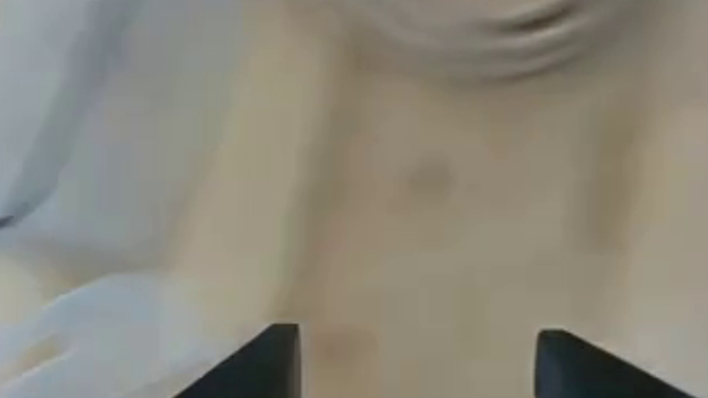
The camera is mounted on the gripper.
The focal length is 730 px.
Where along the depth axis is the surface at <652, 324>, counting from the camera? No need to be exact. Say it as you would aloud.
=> twenty-six centimetres
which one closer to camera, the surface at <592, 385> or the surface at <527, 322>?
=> the surface at <592, 385>
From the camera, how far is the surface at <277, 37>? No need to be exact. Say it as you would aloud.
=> thirty-two centimetres
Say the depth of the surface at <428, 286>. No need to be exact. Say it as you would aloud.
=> twenty-seven centimetres
